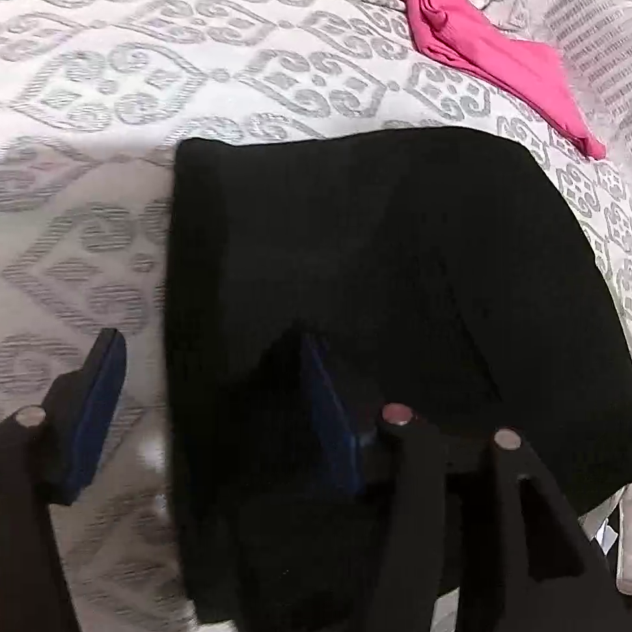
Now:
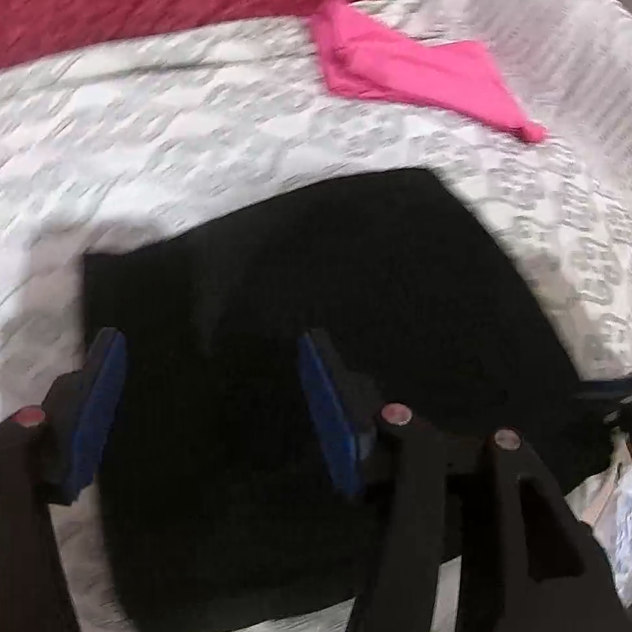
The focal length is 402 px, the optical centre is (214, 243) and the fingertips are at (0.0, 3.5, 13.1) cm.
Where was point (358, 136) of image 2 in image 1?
[451, 99]
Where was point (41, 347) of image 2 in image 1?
[102, 255]
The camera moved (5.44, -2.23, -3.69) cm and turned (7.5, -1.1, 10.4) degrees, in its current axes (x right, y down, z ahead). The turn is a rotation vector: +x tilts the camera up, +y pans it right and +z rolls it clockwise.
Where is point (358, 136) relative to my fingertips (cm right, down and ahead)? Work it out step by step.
Same point in image 1: (451, 99)
Lens distortion: too large to triangulate
Depth ≈ 32.4 cm
Right of the camera ≈ 12.5 cm
Down from the camera ≈ -9.3 cm
Offset = (right, down, depth) - fingertips = (12.5, -9.3, 32.4) - (0.0, 3.5, 13.1) = (12.5, -12.8, 19.3) cm
Would the fingertips close on that exact spot? no
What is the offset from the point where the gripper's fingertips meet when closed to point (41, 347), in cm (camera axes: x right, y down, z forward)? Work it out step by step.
Same point in image 1: (102, 255)
Lens distortion: too large to triangulate
Depth ≈ 20.2 cm
Right of the camera ≈ -9.5 cm
Down from the camera ≈ 5.7 cm
Offset = (right, down, depth) - fingertips = (-9.5, 5.7, 20.2) - (0.0, 3.5, 13.1) = (-9.5, 2.2, 7.1) cm
Would the fingertips close on that exact spot? no
